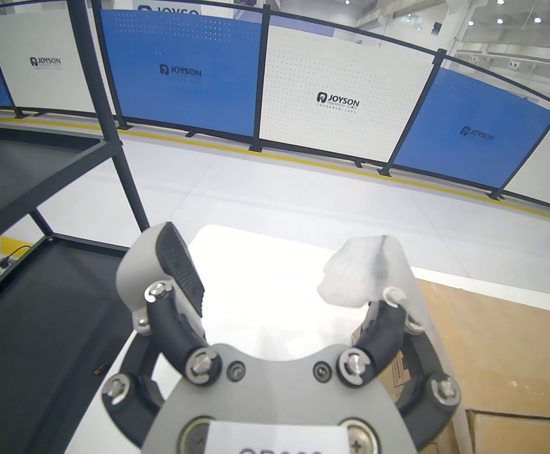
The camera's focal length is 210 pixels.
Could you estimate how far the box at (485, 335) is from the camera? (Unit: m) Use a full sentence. The camera sees the box at (485, 335) at a depth of 0.17 m.
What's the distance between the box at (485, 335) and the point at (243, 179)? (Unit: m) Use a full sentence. Measured point to point, the box at (485, 335) and the point at (243, 179) are 1.78 m apart.
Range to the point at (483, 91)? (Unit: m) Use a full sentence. The point at (483, 91) has a depth from the camera of 1.70 m.
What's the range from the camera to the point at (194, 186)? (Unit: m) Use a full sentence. In this image, the depth of the point at (194, 186) is roughly 1.62 m.
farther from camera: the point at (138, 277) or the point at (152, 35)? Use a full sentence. Between the point at (138, 277) and the point at (152, 35), the more distant from the lens is the point at (152, 35).
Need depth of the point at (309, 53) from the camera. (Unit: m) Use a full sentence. The estimated depth of the point at (309, 53) from the camera is 1.69 m.
